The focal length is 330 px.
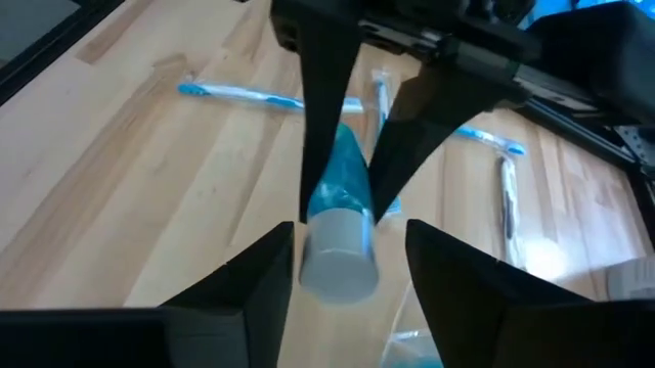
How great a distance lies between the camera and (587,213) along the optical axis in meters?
0.443

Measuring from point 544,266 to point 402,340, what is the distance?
0.209 meters

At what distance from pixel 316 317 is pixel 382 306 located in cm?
5.8

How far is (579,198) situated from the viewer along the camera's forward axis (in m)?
0.451

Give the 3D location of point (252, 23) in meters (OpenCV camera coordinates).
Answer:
(-0.083, -0.177, 0.373)

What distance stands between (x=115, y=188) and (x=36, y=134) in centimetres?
6.8

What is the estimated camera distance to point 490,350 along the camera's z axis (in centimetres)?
6.3

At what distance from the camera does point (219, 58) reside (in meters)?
0.331

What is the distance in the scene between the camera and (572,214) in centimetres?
42.9

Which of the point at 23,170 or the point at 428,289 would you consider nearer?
the point at 428,289

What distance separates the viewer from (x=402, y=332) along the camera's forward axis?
0.886 ft

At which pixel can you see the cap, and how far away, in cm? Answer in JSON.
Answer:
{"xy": [338, 250], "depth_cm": 9.0}

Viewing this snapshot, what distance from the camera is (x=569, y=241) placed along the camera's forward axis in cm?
40.0

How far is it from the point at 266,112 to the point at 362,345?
0.723 ft

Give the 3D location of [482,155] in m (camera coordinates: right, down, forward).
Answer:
(0.195, -0.031, 0.415)

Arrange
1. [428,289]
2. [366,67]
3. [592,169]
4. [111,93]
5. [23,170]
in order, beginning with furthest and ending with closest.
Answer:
1. [592,169]
2. [366,67]
3. [111,93]
4. [23,170]
5. [428,289]

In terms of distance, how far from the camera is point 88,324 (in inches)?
1.37

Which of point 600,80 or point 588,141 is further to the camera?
point 588,141
